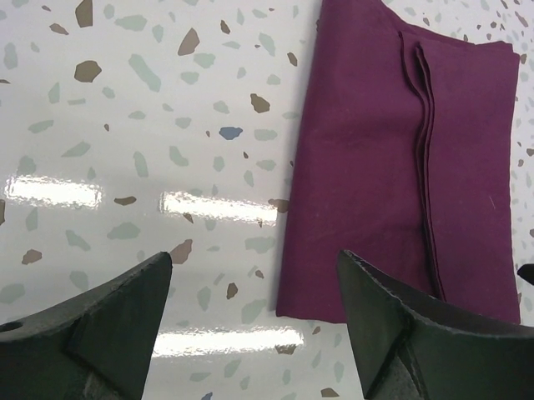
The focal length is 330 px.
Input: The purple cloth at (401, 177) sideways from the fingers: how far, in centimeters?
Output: 12.8 cm right
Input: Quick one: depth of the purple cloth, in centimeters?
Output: 29.8 cm
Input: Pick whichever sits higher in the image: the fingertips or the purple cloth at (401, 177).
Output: the purple cloth at (401, 177)
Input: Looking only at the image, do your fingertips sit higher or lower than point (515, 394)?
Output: higher
